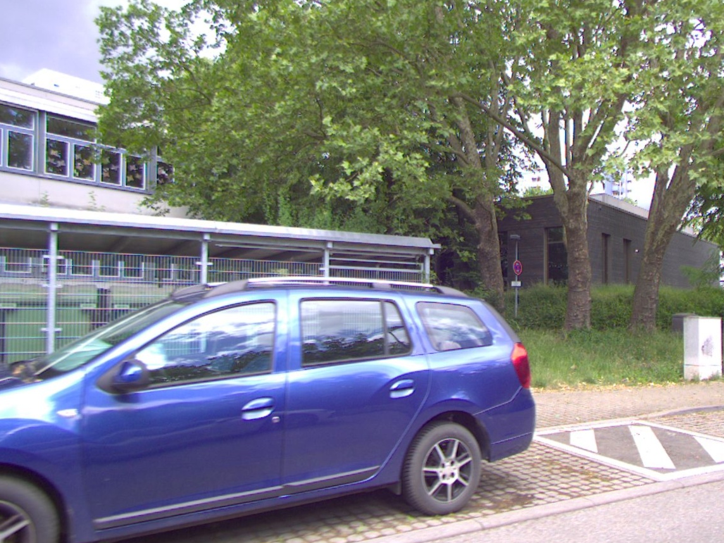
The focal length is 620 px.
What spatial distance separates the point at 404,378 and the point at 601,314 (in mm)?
23221

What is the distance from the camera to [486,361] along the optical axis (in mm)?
4405

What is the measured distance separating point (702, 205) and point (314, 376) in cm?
3476

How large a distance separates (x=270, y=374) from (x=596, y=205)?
110 feet

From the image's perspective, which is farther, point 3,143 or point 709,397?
point 3,143

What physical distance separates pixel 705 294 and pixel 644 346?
11932 millimetres

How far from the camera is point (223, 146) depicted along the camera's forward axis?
1633 cm

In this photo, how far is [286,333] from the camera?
3781mm

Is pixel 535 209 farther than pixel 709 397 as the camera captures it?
Yes

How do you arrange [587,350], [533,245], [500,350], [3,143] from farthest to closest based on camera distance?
1. [533,245]
2. [3,143]
3. [587,350]
4. [500,350]

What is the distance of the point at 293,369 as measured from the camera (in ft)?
12.2

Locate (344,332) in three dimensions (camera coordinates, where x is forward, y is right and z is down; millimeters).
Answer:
(5145, -135, 483)

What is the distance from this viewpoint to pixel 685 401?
26.0 feet

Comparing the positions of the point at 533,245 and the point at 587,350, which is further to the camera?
the point at 533,245

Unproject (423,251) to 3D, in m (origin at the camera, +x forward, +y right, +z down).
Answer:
(12.11, 1.22, -0.37)

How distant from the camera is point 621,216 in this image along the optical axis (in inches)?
1457

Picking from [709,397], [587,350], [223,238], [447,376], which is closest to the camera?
[447,376]

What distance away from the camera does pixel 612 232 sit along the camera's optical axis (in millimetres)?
35723

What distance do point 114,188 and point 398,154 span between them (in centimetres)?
2073

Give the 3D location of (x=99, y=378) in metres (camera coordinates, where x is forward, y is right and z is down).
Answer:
(3.30, -1.35, 0.53)

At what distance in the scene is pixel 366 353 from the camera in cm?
442

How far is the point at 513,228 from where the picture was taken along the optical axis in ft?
111

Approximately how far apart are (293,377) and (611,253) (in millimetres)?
35189
